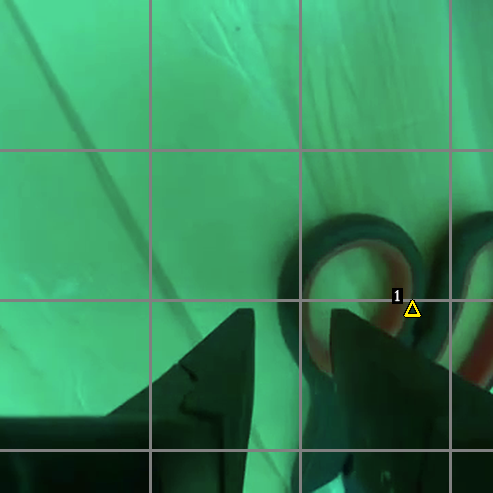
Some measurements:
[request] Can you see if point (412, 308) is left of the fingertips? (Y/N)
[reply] N
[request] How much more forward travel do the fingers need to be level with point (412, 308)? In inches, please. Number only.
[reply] 0.5
